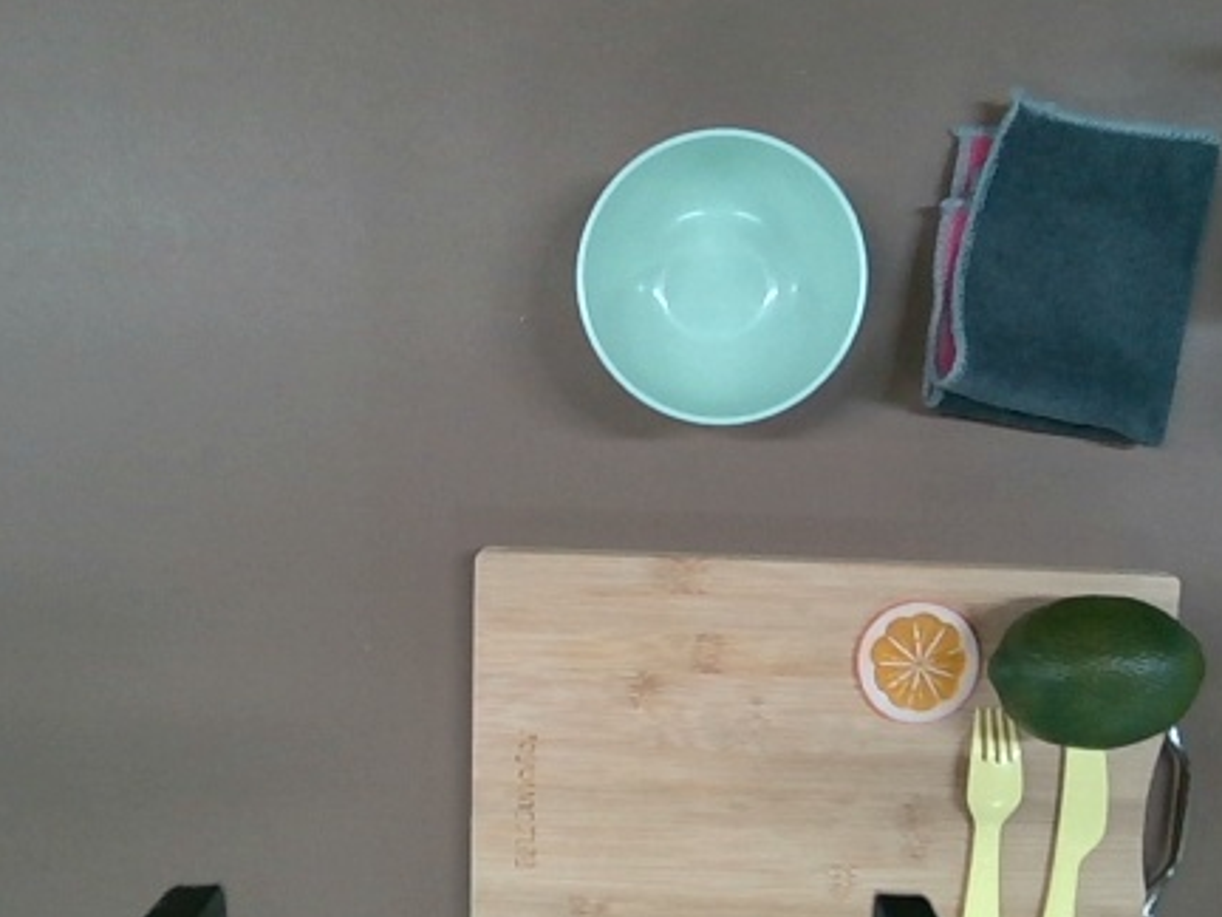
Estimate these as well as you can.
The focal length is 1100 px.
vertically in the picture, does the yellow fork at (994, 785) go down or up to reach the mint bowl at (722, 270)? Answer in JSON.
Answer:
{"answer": "up"}
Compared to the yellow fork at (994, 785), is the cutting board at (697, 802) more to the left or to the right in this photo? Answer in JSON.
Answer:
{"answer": "left"}
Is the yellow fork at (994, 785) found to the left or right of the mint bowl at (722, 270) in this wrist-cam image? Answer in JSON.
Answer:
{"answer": "right"}
